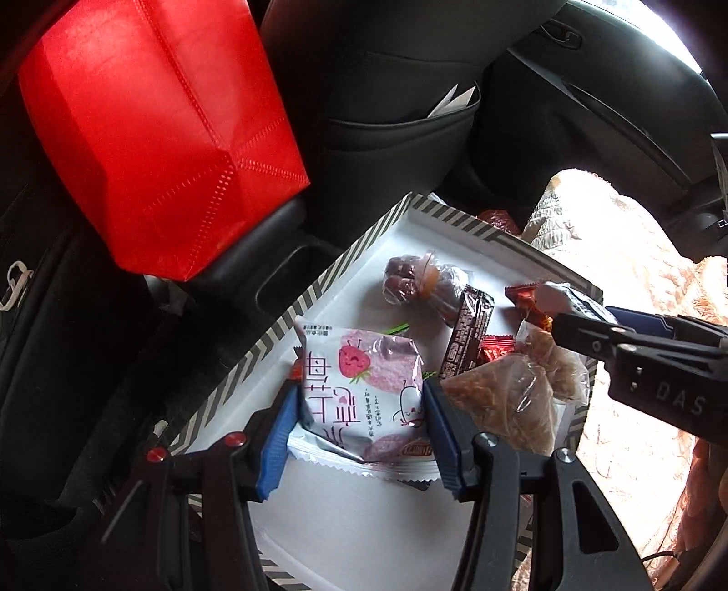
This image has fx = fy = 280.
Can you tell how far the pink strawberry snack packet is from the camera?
11.2 cm
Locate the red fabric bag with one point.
(155, 127)
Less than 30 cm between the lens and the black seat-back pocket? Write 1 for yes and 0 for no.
1
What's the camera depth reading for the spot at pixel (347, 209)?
27.1 cm
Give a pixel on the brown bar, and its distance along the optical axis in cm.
(469, 332), 18.4 cm
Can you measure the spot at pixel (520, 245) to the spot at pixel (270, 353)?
24.0 cm
